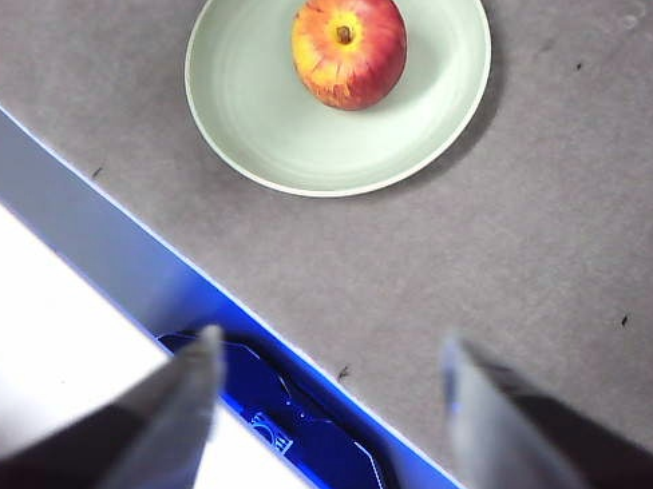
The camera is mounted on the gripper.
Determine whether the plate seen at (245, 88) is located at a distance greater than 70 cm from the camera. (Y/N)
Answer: N
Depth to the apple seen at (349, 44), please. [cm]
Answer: 34.6
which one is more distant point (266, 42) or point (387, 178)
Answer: point (266, 42)
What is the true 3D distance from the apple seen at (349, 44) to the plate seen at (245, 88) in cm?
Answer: 10.3
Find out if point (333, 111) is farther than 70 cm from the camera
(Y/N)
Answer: N
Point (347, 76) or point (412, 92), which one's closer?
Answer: point (347, 76)
